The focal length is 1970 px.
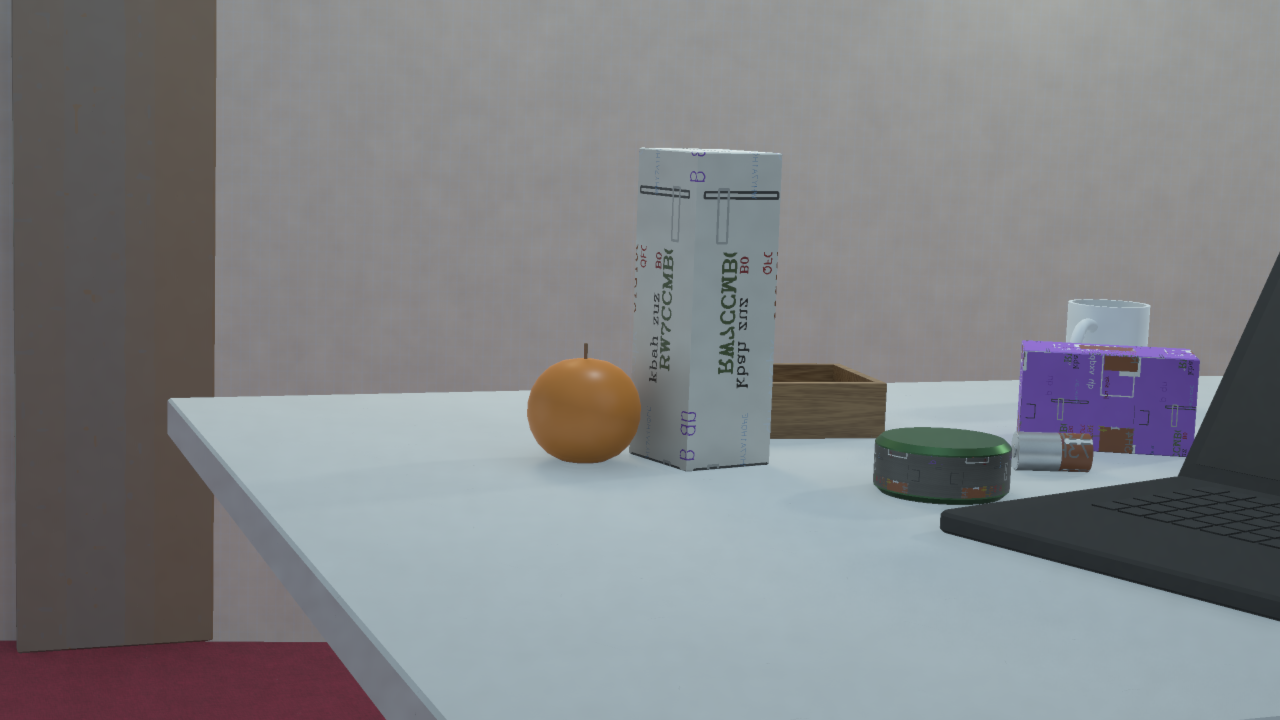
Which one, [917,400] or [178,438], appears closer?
[178,438]

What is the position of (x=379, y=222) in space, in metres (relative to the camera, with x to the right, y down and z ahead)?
(-0.496, -0.262, 3.751)

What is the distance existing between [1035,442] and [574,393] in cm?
31.1

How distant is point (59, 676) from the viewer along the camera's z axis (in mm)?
3569

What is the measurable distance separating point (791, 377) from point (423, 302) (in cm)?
233.1

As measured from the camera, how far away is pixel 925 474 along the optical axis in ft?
3.922

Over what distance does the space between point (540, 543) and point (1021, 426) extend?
19.05 inches

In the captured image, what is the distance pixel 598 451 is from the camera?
1.268 meters

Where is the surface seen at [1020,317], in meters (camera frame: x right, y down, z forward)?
(0.754, -0.084, 3.903)

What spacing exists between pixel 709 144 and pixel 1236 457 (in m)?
2.615

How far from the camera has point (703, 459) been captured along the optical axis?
1.282 metres

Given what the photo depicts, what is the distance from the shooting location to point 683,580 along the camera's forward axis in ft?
3.240

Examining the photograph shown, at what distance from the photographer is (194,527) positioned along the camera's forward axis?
12.416 ft

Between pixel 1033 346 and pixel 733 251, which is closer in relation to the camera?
pixel 733 251

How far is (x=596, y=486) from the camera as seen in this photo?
3.997 ft

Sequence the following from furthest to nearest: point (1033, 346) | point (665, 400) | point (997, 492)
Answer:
point (1033, 346) → point (665, 400) → point (997, 492)

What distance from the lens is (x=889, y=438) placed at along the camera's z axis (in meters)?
1.222
